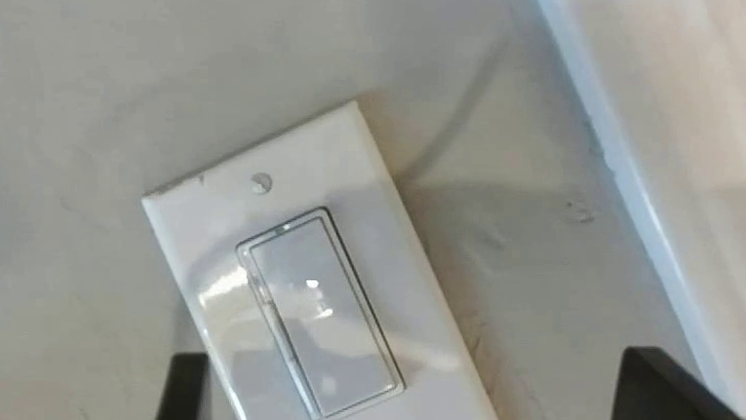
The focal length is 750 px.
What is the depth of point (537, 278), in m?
0.25
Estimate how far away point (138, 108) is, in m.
0.26
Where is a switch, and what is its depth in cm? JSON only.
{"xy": [325, 317], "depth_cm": 24.5}
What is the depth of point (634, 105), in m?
0.23
